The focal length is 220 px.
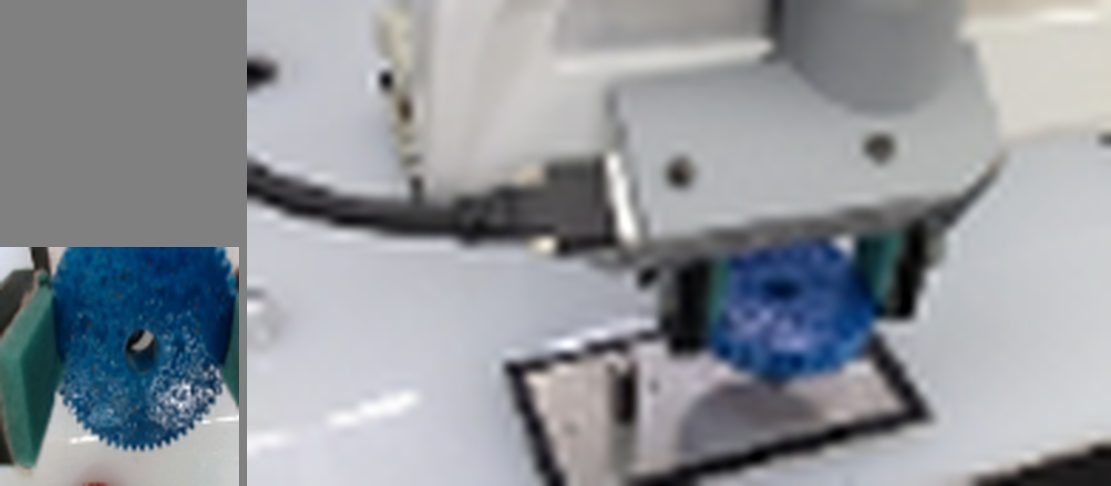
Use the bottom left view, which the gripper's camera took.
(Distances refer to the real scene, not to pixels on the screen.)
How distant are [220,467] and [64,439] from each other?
0.278m

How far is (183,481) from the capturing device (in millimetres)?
348

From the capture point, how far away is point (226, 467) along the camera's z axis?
1.129ft

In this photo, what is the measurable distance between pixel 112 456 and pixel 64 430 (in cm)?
8.9

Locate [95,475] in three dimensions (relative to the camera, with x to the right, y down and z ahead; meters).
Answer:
(-0.044, 0.189, 0.345)

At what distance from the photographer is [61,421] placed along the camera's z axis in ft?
1.060

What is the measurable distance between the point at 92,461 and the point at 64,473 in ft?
0.200

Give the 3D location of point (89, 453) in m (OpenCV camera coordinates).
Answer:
(-0.051, 0.143, 0.337)

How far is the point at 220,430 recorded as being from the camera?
0.322 m

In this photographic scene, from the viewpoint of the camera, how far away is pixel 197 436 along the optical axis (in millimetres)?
324

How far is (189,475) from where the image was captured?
346mm

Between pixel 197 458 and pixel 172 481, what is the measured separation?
62 millimetres

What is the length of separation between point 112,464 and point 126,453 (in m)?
0.033

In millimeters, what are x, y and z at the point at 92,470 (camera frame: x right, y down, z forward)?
(-49, 177, 343)

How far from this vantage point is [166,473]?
13.40 inches

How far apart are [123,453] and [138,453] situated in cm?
2.3

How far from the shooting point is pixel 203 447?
0.331 m

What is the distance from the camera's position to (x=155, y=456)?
0.332 m
